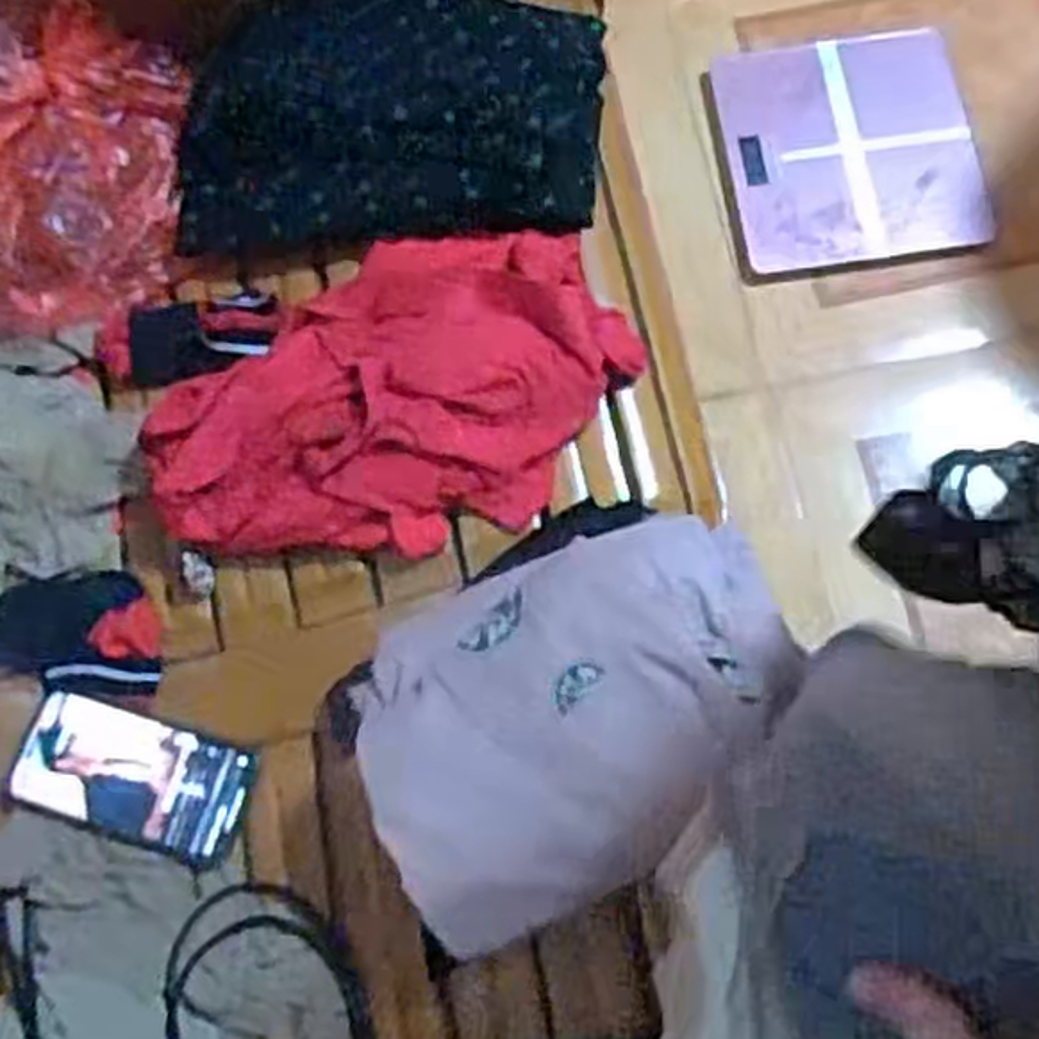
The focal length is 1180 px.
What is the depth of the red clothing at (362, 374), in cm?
79.3
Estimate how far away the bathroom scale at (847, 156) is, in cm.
120.8
